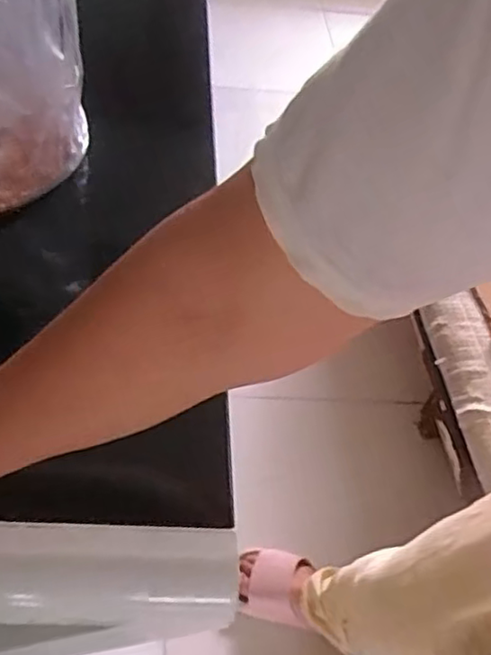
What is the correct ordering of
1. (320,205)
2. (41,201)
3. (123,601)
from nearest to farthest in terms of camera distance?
1. (320,205)
2. (123,601)
3. (41,201)

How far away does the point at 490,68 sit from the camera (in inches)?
7.17

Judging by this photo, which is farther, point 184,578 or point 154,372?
point 184,578

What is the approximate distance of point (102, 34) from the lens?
102.1 centimetres

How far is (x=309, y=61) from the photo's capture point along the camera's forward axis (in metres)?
2.085

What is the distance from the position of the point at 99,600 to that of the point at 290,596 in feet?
2.332

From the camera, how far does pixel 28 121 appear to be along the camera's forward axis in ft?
1.737

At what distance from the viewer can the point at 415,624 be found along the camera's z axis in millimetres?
607

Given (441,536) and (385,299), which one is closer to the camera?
(385,299)

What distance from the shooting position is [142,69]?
3.844 ft

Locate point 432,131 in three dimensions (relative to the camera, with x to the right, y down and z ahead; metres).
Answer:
(0.059, -0.062, 0.202)

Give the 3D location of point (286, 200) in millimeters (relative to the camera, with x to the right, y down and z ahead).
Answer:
(15, -49, 241)

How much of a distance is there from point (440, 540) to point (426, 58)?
0.512 metres

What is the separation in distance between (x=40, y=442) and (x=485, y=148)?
0.271m

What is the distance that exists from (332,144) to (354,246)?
3.8cm

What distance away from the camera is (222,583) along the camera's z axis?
0.420 meters

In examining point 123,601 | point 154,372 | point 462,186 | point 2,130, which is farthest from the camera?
point 2,130

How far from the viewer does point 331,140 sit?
0.225 meters

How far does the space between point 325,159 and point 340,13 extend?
2328 millimetres

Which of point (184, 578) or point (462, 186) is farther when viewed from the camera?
point (184, 578)

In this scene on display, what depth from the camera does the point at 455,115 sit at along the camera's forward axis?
19.5 centimetres

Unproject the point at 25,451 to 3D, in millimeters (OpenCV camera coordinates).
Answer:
(-127, 71, 354)

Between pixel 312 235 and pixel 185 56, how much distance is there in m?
1.111
